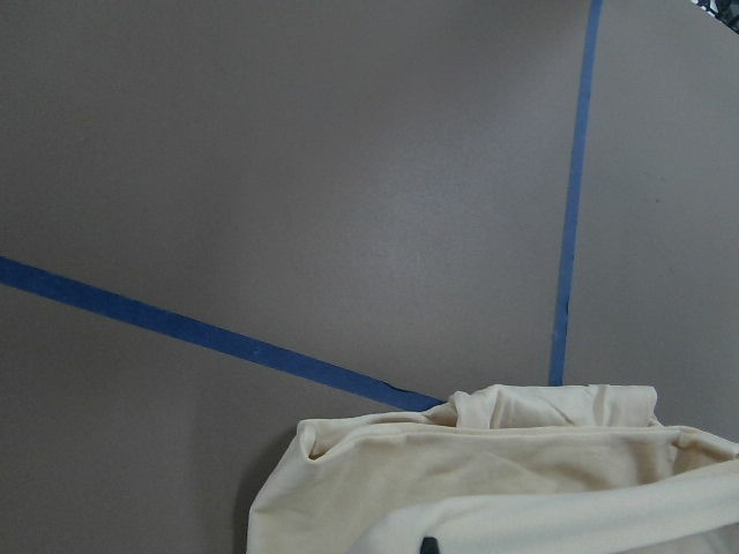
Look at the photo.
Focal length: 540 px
Operator: Verify: the surface at (x=581, y=27) has smaller depth from the camera than the surface at (x=480, y=531). Write 1 for yes and 0 for no.
Robot: 0
Operator: Verify: the surface at (x=13, y=44) has smaller depth from the camera than the surface at (x=622, y=412). Write 1 for yes and 0 for no.
Robot: 1
Operator: Verify: the surface at (x=116, y=249) has smaller depth from the camera than the surface at (x=569, y=246). Write 1 for yes and 0 for no.
Robot: 1
Operator: Please tell me the depth of the surface at (x=104, y=379) as seen from the camera.
Robot: 8.4 inches
Operator: Give me the direct distance from the surface at (x=480, y=531) to the surface at (x=13, y=44).
Robot: 11.1 inches
Operator: Distance of the surface at (x=622, y=412) relative to the surface at (x=104, y=379)?
Robot: 10.3 inches
Operator: Distance of the surface at (x=116, y=249) relative to the surface at (x=581, y=27)?
Robot: 13.8 inches
